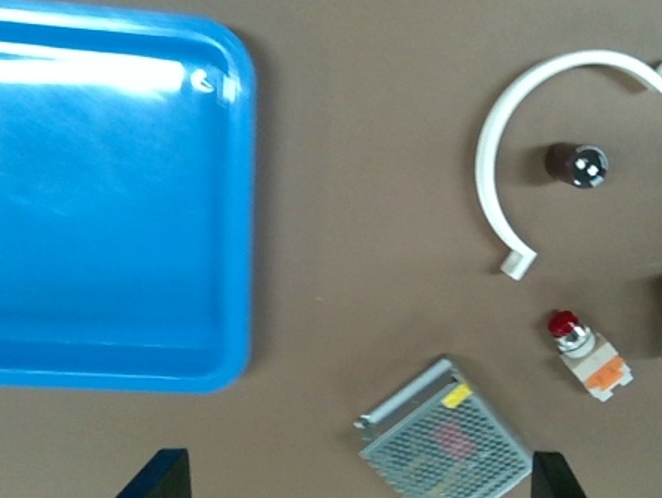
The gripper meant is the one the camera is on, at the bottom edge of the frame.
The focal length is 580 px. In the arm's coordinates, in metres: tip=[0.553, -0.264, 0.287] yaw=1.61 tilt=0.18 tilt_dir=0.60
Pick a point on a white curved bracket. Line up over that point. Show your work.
White curved bracket: pixel (659, 78)
Spot straight below the gripper: (346, 254)
Offset right in the image ≈ 0.228 m
Offset up in the image ≈ 0.126 m
Image right, in the arm's axes = (cos(yaw), sin(yaw)) = (cos(1.61), sin(1.61)) = (-0.039, 0.999)
Image up, in the arm's axes = (-sin(yaw), cos(yaw)) = (-0.999, -0.039)
Move = offset right * image right + offset up * image up = 0.228 * (-0.039, 0.999) + 0.126 * (-0.999, -0.039) = (-0.135, 0.223) m
Target = tip + move = (0.553, -0.264) + (-0.135, 0.223) = (0.418, -0.041) m
Distance to move = sqrt((-0.135)^2 + 0.223^2) = 0.261 m
Already lined up (within 0.02 m)? 0.261 >= 0.02, so no
